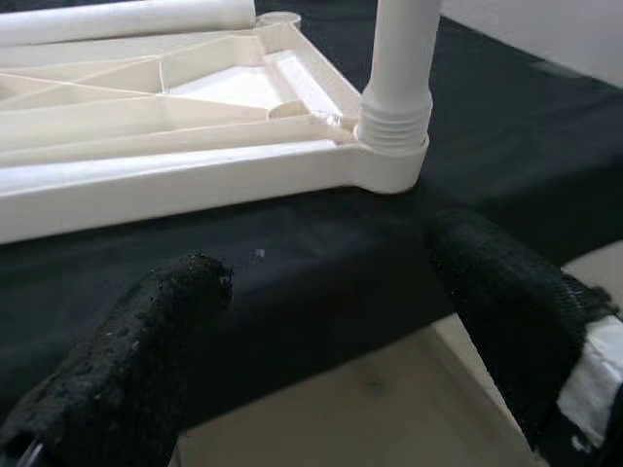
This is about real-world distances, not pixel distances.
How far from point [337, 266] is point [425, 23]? Best guess: 14.2 cm.
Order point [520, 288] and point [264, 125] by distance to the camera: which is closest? Point [520, 288] is in front.
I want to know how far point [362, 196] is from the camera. The camera is 28.1 cm from point [362, 196].
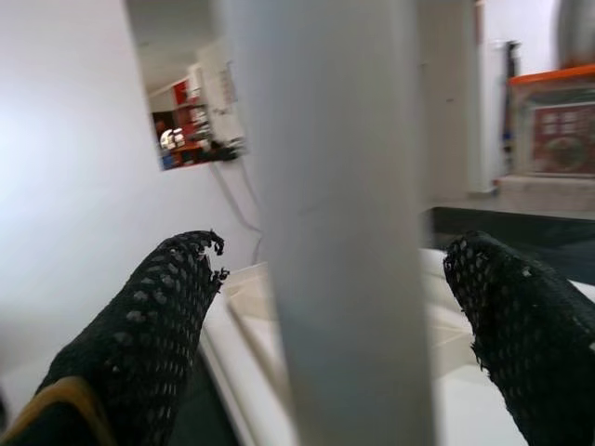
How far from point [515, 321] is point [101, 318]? Best guess: 7.6 cm.
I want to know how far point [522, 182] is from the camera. The camera is 87.4 cm from point [522, 182].
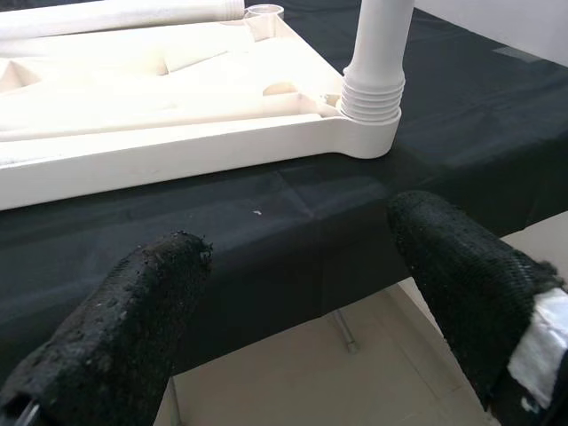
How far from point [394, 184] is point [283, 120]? Best guess: 9.5 cm.
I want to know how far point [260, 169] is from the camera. The camera is 27.0 cm from point [260, 169].
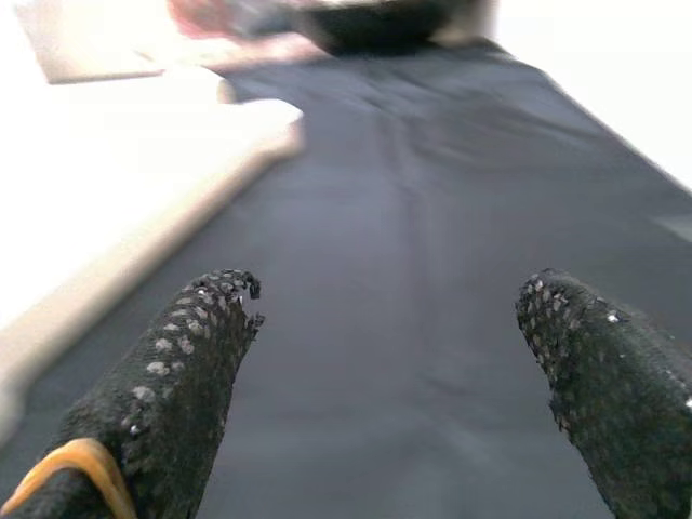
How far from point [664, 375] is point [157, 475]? Best guess: 7.1 cm.
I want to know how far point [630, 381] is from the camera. The camera is 6.4 cm from point [630, 381].
